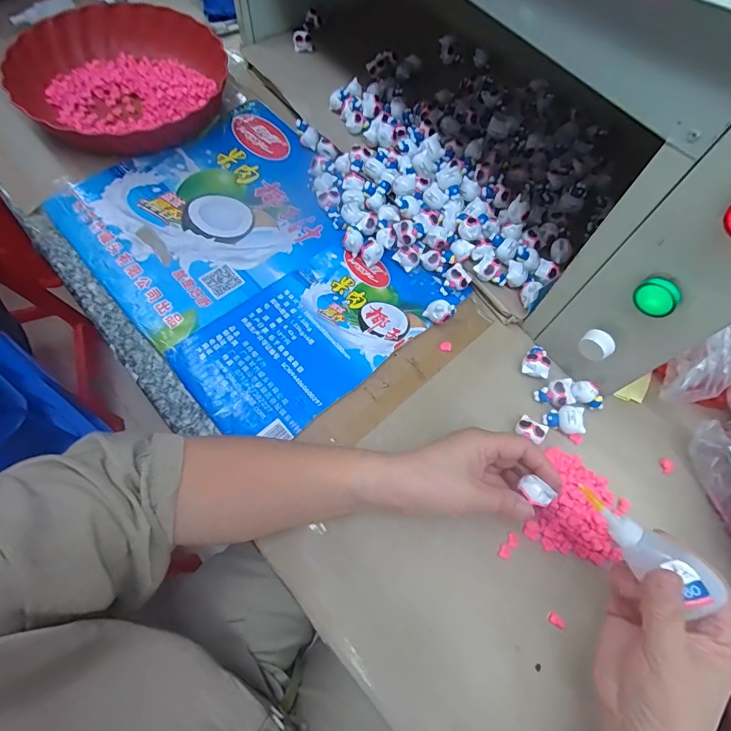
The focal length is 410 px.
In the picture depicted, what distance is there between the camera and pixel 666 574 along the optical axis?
23.1 cm

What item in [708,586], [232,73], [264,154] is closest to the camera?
[708,586]

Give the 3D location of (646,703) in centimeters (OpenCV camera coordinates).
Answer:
(16.0, 19.3, 23.4)

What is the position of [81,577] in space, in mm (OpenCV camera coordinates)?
(-166, 124, 242)

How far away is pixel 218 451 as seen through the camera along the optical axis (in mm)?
318

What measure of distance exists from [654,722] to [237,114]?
0.70 m

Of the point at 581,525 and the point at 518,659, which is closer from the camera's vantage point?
the point at 518,659

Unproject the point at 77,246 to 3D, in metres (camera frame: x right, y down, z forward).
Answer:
(-0.317, -0.132, 0.457)

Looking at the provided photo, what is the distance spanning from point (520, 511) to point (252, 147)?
0.51 metres

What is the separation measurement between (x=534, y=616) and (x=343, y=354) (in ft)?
0.89

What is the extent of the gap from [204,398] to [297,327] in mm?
110

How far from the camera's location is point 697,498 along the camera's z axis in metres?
0.37

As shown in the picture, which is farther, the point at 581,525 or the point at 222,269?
the point at 222,269

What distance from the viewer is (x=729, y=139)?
0.22m

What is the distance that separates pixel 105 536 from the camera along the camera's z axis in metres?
0.27

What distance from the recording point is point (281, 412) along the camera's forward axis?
37.9cm

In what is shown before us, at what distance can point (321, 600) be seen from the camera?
33.0 centimetres

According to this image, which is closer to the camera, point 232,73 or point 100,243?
point 100,243

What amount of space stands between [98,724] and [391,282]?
15.43 inches

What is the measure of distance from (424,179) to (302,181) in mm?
145

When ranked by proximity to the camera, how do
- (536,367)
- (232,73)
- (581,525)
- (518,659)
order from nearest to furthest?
(518,659) < (581,525) < (536,367) < (232,73)

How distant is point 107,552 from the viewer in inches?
10.79

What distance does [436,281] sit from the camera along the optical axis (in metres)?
0.45
